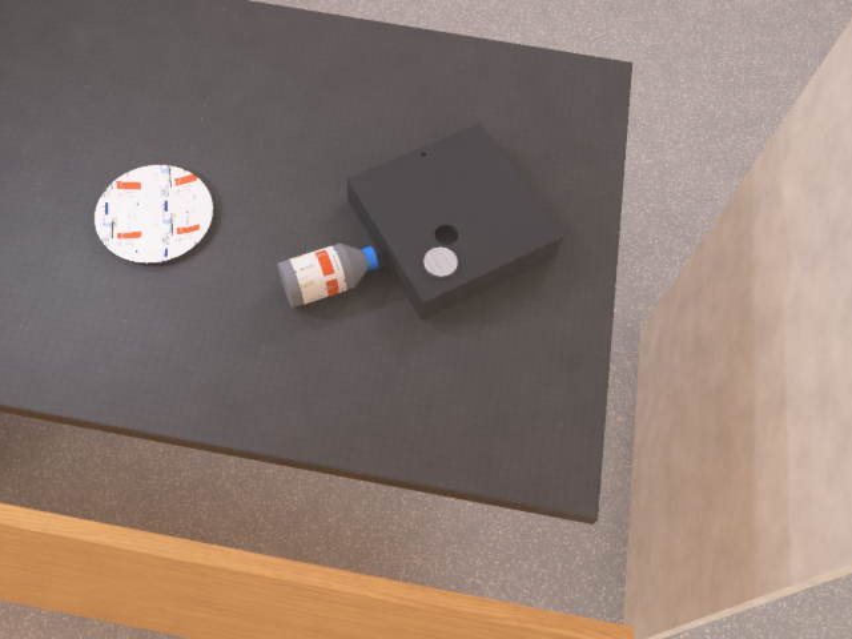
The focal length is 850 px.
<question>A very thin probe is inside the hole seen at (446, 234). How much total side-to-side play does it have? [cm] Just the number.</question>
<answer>3.1</answer>
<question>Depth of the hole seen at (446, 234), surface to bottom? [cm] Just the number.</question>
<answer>1.6</answer>
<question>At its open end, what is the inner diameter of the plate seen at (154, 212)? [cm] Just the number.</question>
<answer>15.6</answer>
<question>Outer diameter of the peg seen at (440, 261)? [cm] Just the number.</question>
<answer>4.3</answer>
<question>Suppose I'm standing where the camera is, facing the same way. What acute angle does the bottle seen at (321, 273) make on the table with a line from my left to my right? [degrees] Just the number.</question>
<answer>22</answer>
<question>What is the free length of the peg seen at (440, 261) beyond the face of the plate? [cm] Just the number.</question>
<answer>0.6</answer>
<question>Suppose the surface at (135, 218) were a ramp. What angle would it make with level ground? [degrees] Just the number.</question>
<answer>0</answer>
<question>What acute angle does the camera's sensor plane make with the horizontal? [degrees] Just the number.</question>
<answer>27</answer>
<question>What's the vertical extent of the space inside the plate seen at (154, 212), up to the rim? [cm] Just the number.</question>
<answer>1.2</answer>
